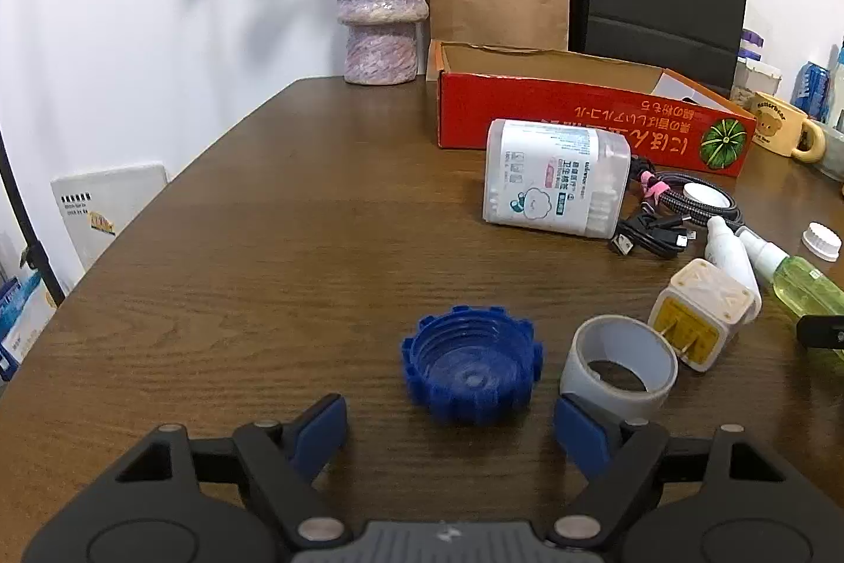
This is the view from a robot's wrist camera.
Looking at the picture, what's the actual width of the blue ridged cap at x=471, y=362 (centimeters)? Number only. 5.4
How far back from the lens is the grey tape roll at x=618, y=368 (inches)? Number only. 7.3
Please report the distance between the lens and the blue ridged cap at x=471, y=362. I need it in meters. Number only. 0.172
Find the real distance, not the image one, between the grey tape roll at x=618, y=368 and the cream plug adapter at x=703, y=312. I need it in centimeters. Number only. 4.7
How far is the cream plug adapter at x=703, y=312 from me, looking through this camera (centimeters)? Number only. 17.2
